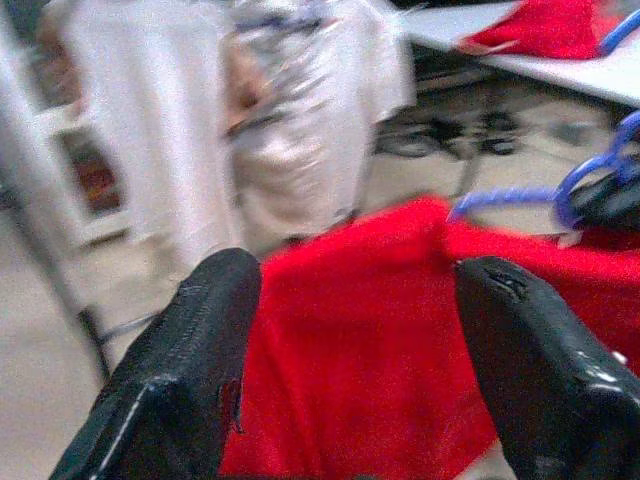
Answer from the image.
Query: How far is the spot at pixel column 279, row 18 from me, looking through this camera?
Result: around 0.765 metres
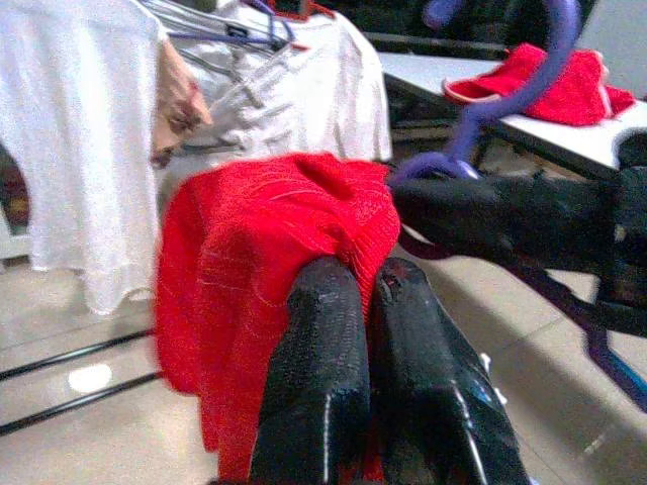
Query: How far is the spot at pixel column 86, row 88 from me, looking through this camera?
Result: around 0.586 metres
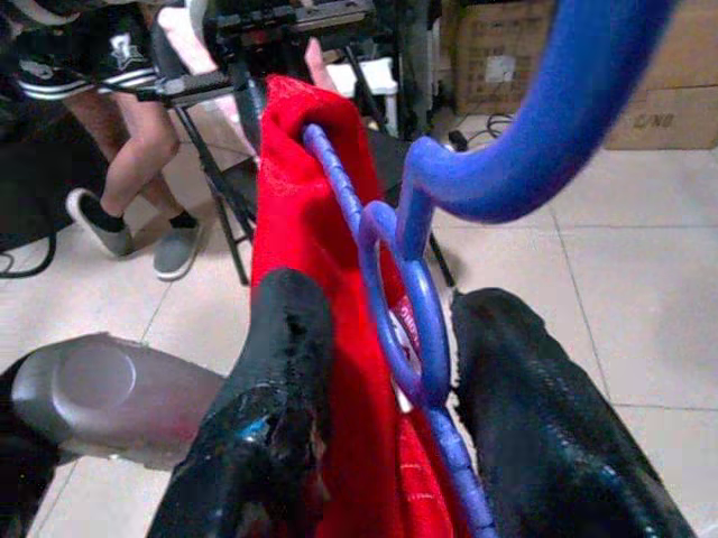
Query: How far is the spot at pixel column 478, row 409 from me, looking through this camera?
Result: around 0.074 metres
